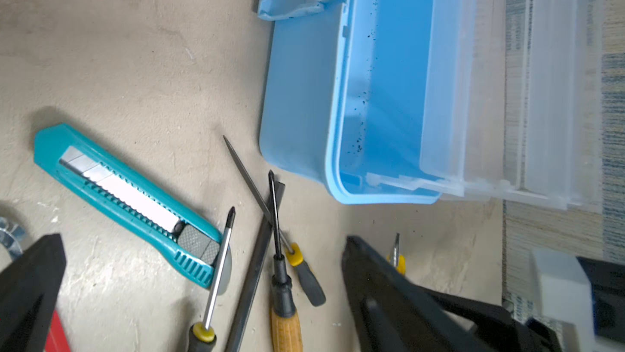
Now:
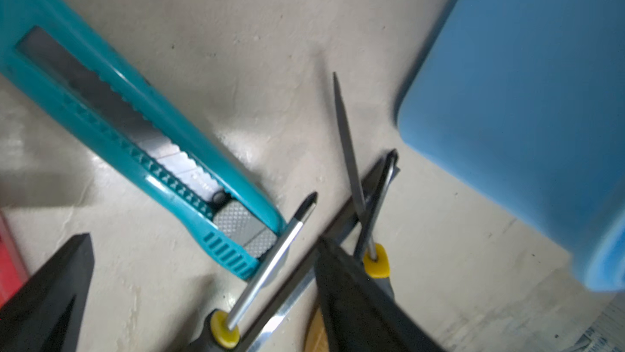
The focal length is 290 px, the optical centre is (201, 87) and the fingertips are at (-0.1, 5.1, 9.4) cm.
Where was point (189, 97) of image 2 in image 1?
[149, 168]
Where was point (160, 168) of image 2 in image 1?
[139, 214]
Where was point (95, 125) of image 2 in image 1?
[101, 194]
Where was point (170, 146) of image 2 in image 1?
[144, 198]
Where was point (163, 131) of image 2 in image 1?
[139, 190]
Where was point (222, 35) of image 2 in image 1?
[160, 130]
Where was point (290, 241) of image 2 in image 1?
[228, 245]
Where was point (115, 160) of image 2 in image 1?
[113, 214]
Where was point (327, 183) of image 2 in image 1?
[246, 206]
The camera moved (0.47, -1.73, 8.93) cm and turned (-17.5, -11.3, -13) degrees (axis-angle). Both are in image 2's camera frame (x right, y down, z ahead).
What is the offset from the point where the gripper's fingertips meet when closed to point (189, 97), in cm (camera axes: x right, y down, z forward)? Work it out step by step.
Same point in image 1: (149, 168)
Lens distortion: small, but non-square pixels can throw off triangulation
Depth ≈ 10.7 cm
Right of the camera = (x − centre x) × depth / focal length = (189 − 201) × 10.7 / 290 = -0.4 cm
Down from the camera = (y − centre y) × depth / focal length = (97 − 87) × 10.7 / 290 = 0.4 cm
From the fingertips = (right, down, depth) − fingertips = (-0.4, 0.4, 10.7) − (-0.1, 5.1, 9.4) = (-0.3, -4.7, 1.3) cm
Is that point where the fingertips would close? no
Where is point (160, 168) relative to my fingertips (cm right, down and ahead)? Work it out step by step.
Same point in image 1: (139, 214)
Lens distortion: small, but non-square pixels can throw off triangulation
Depth ≈ 10.1 cm
Right of the camera ≈ -1.4 cm
Down from the camera ≈ 2.6 cm
From the fingertips = (right, down, depth) − fingertips = (-1.4, 2.6, 10.1) − (-0.1, 5.1, 9.4) = (-1.3, -2.5, 0.7) cm
Is that point where the fingertips would close? no
